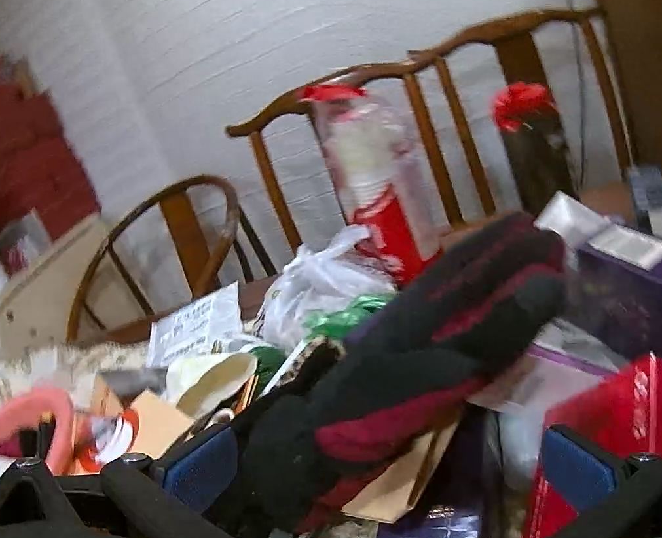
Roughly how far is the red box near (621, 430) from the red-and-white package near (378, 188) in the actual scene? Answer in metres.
0.378m.
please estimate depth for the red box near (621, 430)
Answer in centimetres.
16.7cm.
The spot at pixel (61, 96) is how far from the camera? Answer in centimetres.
152.7cm.
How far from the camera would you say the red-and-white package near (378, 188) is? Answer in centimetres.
50.6cm.
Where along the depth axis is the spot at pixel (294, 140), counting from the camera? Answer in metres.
1.448m.
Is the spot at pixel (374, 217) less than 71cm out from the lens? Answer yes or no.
Yes.
